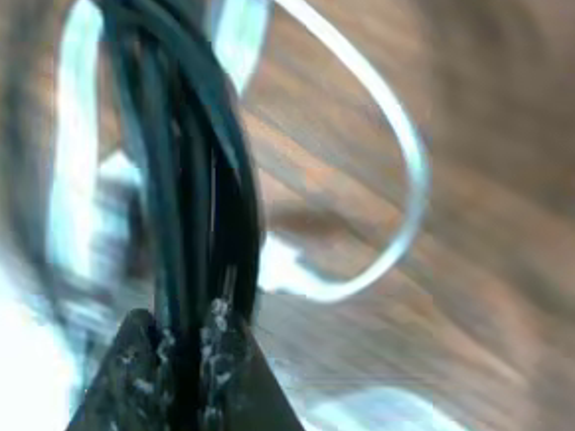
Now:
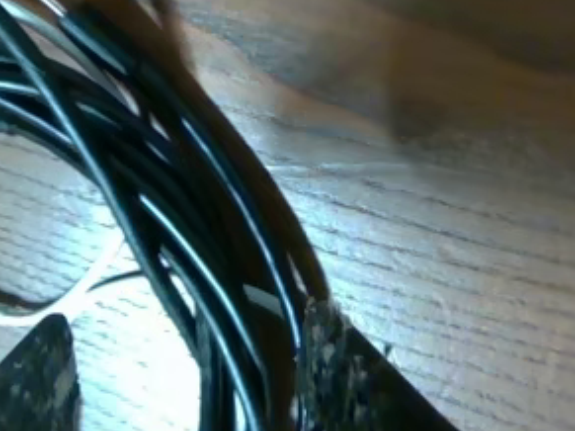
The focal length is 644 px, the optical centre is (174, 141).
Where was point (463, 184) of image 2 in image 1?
[573, 426]
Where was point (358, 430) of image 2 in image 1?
on the gripper
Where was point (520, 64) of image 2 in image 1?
out of view
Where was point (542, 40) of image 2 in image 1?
out of view
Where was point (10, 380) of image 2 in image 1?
on the gripper
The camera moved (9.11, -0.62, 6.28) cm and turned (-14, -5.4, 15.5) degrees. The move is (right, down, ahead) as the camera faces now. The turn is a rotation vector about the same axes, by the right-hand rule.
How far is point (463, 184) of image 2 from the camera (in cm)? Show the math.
Match in image 1: (573, 426)
Lens distortion: too large to triangulate
Estimated depth ≈ 12.0 cm
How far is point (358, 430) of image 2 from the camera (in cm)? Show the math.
Match in image 1: it moves with the camera, so can't triangulate
Estimated depth ≈ 6.6 cm
